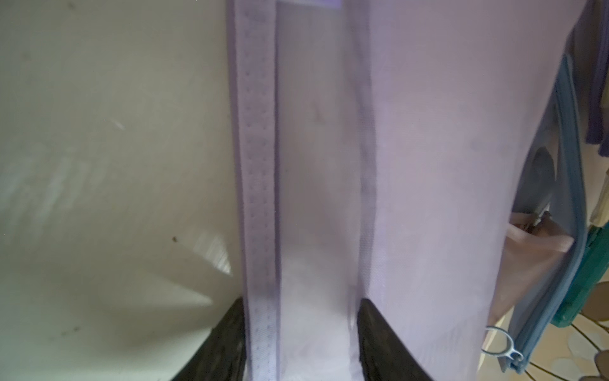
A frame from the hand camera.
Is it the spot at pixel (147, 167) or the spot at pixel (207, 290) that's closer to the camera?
Closer: the spot at pixel (147, 167)

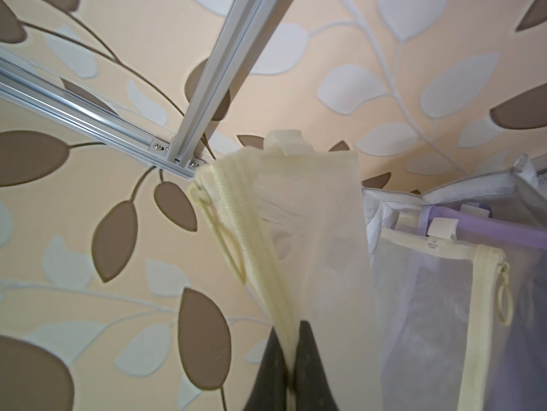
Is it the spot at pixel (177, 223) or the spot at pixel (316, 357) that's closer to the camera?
Closer: the spot at pixel (316, 357)

